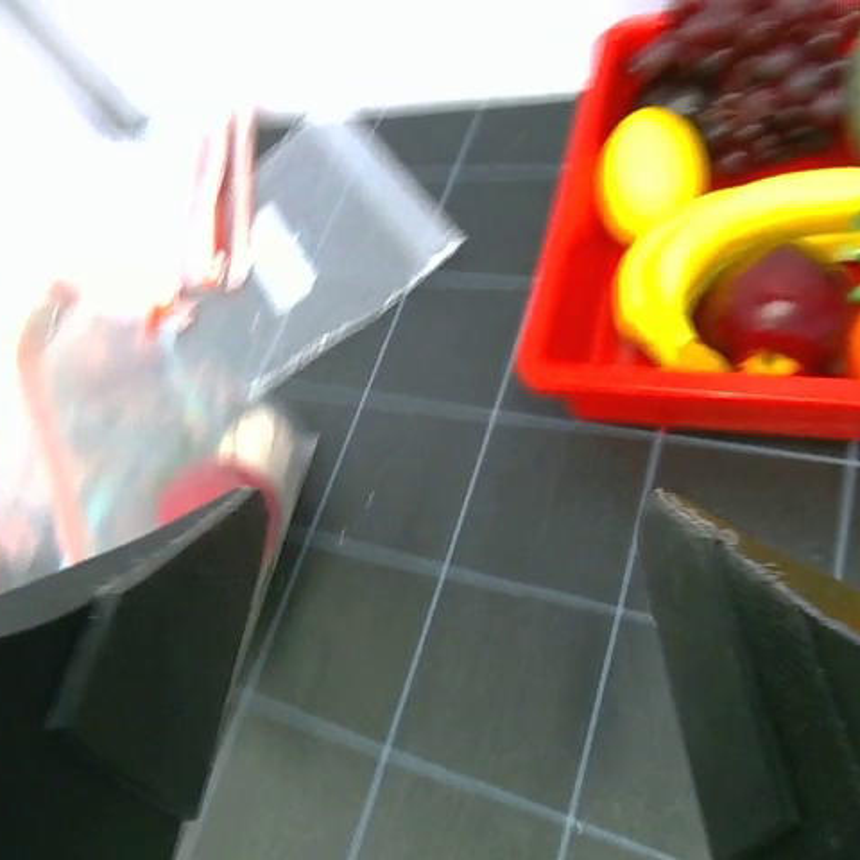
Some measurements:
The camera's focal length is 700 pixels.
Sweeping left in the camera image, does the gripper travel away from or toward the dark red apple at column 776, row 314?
away from
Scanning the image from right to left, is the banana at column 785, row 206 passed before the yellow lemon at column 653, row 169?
yes
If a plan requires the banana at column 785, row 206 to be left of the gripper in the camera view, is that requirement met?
no
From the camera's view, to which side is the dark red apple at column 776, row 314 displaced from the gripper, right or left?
right
